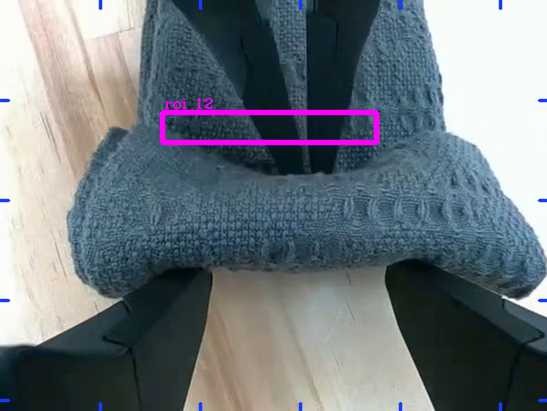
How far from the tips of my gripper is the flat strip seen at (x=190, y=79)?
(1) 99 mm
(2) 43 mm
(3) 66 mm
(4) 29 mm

3

